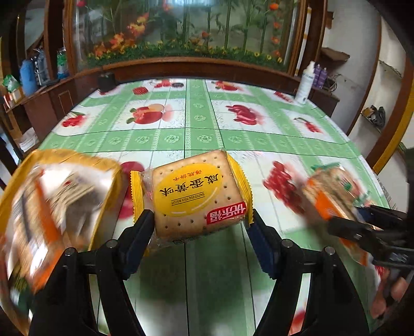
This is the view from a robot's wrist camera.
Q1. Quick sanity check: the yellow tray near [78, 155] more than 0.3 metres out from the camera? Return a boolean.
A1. false

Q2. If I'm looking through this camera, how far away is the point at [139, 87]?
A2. 40 centimetres

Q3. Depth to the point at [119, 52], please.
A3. 80 centimetres

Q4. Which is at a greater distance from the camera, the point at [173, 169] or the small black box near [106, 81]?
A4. the small black box near [106, 81]

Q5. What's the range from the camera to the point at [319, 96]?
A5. 97 centimetres

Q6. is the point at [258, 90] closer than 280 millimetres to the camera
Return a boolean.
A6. false

